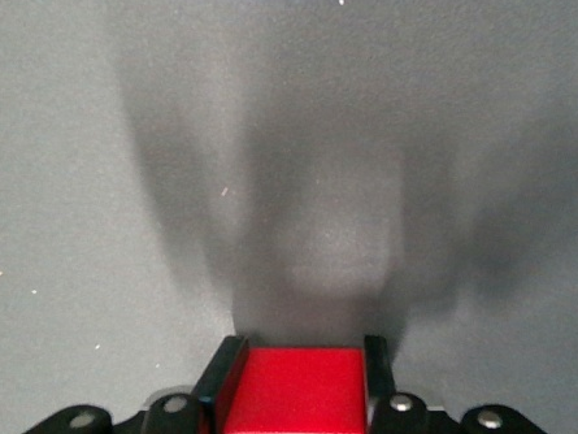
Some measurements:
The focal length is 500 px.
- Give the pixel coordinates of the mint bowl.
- Mint bowl not found
